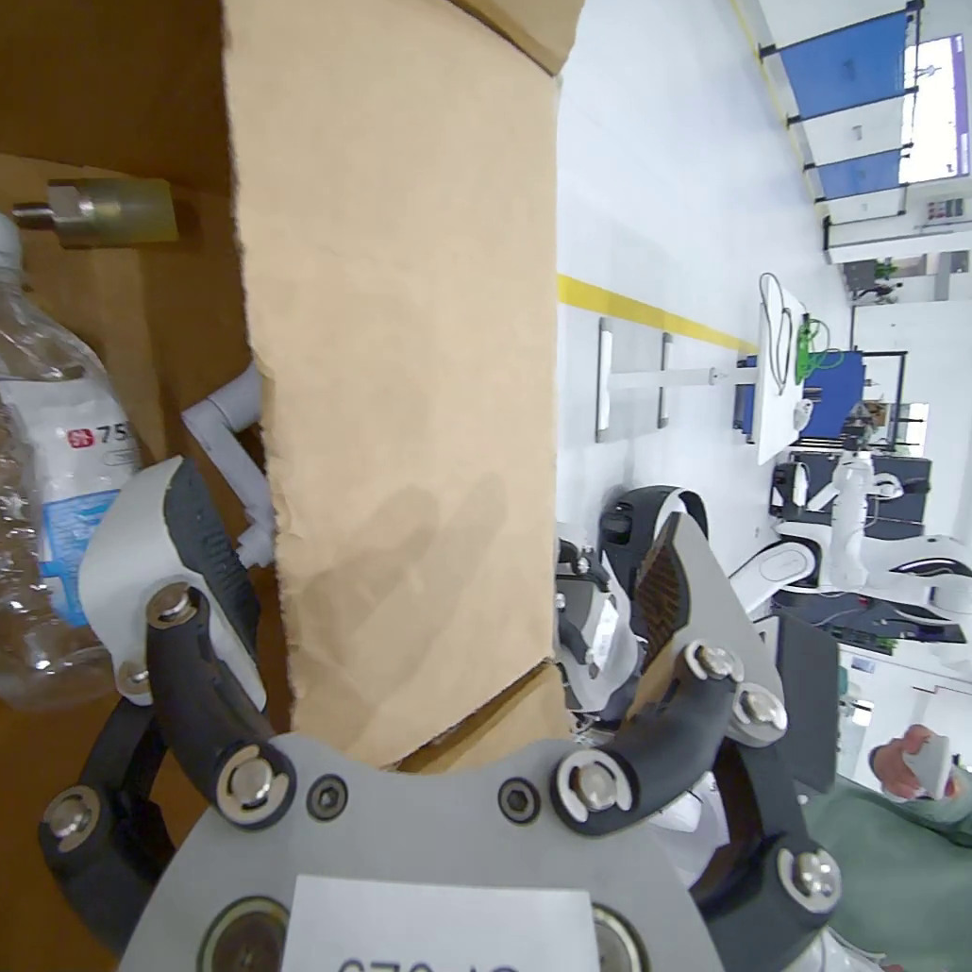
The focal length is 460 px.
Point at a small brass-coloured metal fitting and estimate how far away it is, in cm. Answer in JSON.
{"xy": [107, 211], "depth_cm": 17.8}
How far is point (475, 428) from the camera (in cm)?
14.7
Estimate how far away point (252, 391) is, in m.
0.219
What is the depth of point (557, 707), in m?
0.187
